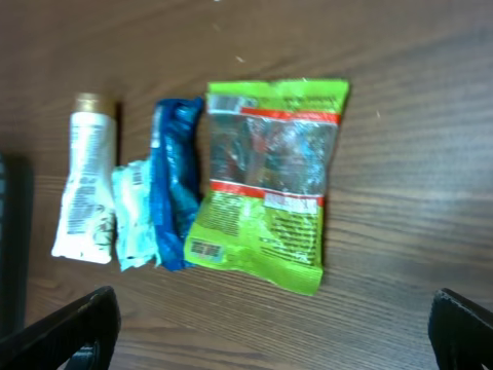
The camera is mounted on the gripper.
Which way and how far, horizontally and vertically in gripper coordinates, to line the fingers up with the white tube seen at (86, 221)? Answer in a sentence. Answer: Aligning the claw with the white tube seen at (86, 221) in the tool frame takes 231 millimetres to the left and 142 millimetres down.
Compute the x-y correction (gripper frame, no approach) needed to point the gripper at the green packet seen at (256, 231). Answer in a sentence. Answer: To line the gripper up with the green packet seen at (256, 231) in its own frame, it should move 15 millimetres to the left and 88 millimetres down.
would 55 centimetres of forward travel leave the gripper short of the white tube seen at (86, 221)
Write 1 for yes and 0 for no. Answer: 0
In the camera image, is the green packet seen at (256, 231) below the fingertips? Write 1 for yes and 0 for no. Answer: 0.
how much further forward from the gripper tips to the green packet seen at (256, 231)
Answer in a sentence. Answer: The approach depth from the fingertips to the green packet seen at (256, 231) is about 176 millimetres.
